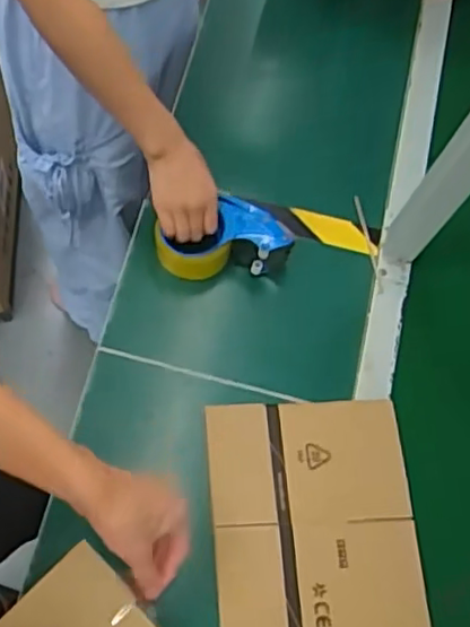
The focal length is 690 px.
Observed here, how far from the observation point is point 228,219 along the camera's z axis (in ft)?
2.767

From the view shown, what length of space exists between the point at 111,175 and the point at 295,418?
1.538ft

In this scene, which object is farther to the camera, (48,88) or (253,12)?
(253,12)

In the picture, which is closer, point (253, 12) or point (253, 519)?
point (253, 519)

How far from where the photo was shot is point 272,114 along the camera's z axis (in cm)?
125.3

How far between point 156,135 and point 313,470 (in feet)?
1.357

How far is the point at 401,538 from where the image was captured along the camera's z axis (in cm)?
76.0

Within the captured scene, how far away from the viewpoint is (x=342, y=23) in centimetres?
115.1

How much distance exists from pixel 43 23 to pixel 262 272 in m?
0.370

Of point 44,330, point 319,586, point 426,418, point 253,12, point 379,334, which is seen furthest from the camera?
point 44,330

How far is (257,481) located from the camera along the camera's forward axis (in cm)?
76.8

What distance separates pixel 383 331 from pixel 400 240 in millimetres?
120

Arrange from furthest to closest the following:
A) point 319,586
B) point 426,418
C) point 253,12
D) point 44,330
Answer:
point 44,330, point 253,12, point 426,418, point 319,586

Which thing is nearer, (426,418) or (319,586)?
(319,586)

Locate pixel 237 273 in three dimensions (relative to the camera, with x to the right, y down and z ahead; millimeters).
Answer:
(2, -51, 910)

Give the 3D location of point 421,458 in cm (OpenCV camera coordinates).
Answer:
(27.0, 21.3, 104.3)

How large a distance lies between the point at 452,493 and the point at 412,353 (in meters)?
0.212

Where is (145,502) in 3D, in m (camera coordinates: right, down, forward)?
(-0.072, 0.151, 0.542)

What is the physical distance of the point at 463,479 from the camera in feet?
3.353

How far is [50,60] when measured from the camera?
0.835 meters

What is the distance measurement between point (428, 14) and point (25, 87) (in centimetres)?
62.0

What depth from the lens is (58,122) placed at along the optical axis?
3.040ft

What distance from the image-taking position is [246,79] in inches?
48.89
